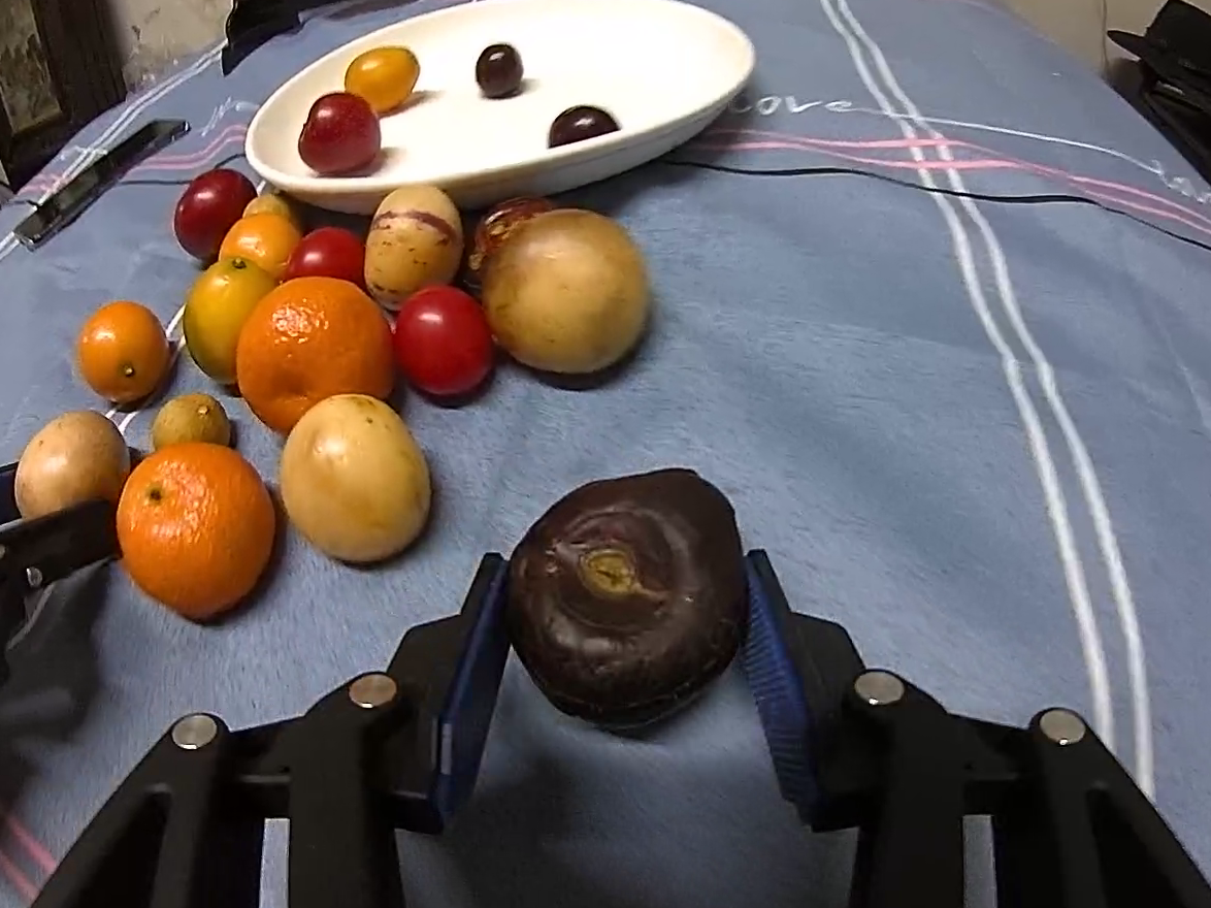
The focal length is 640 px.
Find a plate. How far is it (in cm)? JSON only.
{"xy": [657, 63], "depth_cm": 30.8}
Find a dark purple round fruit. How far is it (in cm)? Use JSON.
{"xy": [577, 123], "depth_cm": 22.2}
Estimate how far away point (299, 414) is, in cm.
14.8
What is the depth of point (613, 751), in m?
0.112
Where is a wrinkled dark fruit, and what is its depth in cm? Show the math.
Location: (628, 580)
Edge pixels: (506, 622), (744, 581)
Span in pixels = sqrt((744 - 506)**2 + (622 - 581)**2) = 242 px
True span ~ 4.1 cm
Depth = focal length * true span / span in pixels = 640 * 4.1 / 242 = 10.8 cm
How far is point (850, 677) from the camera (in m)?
0.078
